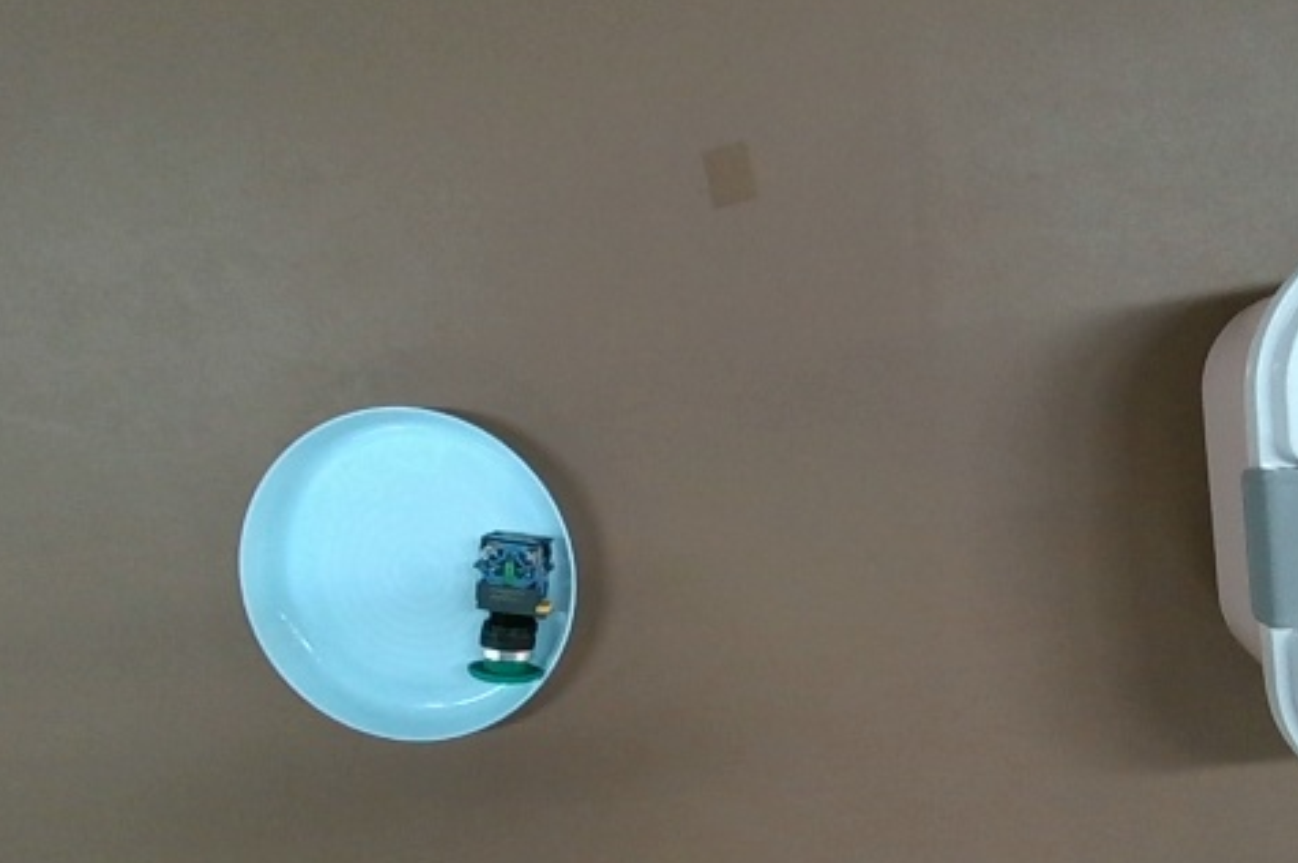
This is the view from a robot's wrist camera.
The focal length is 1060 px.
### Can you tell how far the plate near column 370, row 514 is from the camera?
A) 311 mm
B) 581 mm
B) 581 mm

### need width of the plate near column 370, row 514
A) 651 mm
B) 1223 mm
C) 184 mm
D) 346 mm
C) 184 mm

